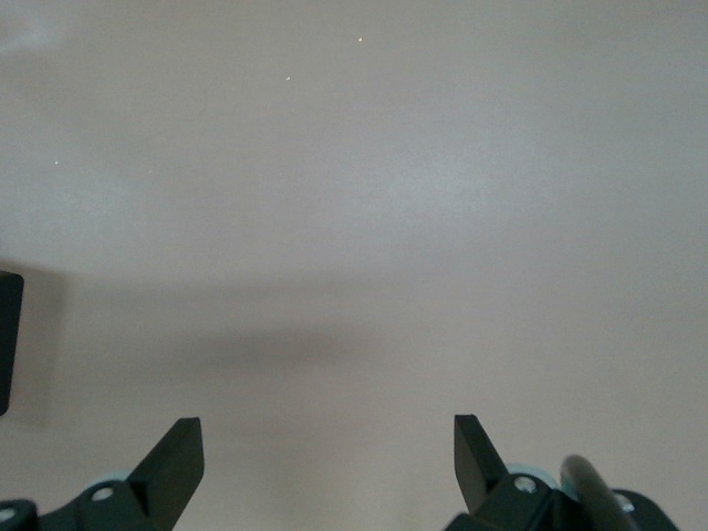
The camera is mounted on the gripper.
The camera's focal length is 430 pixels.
* **viewer distance to the spot at <210, 297>:** 63.7 cm
* **viewer distance to the spot at <145, 478>:** 11.4 cm
* **viewer distance to the spot at <426, 472>:** 65.3 cm
* **viewer distance to the spot at <362, 343>:** 63.7 cm
* **viewer distance to the spot at <219, 264>:** 63.2 cm
* **viewer distance to the spot at <372, 151>:** 61.2 cm
* **est. distance the spot at <663, 458> to the spot at <219, 264>:** 72.7 cm
* **estimated depth of the spot at <663, 458>:** 64.1 cm
